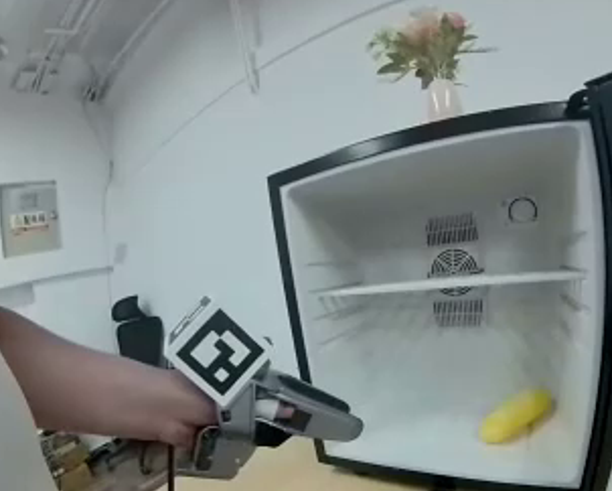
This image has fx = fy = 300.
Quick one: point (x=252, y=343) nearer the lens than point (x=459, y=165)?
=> yep
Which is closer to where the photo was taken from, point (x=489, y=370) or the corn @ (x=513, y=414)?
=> the corn @ (x=513, y=414)
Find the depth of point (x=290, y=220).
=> roughly 0.444 m
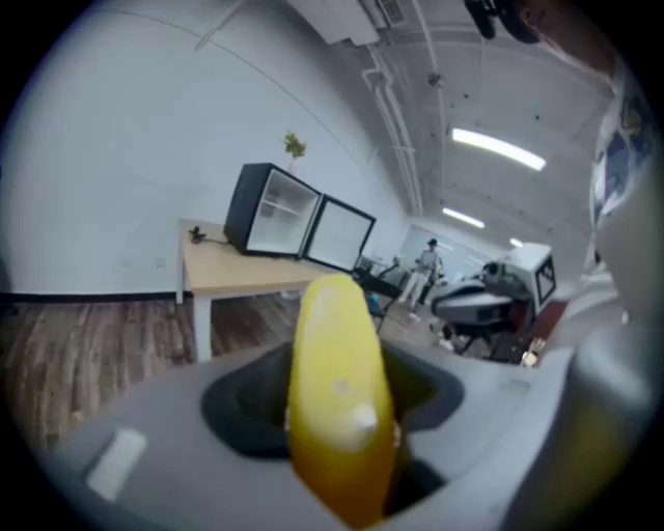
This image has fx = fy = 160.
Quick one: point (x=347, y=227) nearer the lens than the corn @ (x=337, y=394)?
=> nope
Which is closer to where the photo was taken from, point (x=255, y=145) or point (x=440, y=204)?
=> point (x=255, y=145)
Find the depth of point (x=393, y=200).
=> roughly 3.783 m
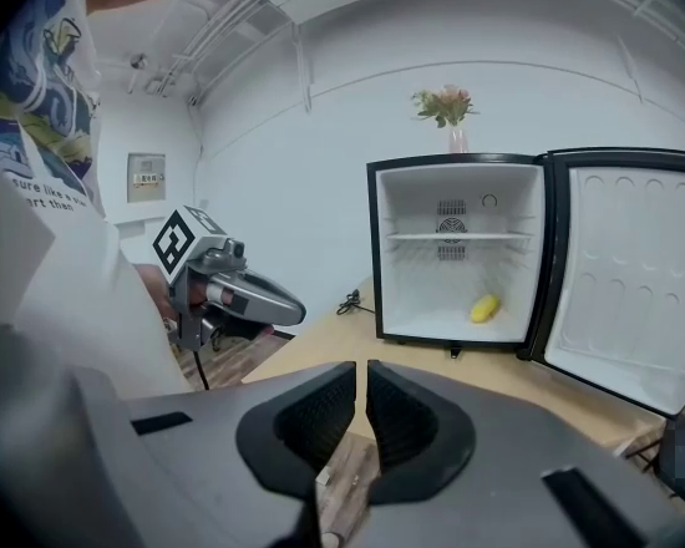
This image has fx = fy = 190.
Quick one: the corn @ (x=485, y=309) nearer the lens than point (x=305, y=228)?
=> yep
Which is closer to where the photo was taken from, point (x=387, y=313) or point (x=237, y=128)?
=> point (x=387, y=313)
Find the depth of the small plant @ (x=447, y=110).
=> roughly 0.382 m
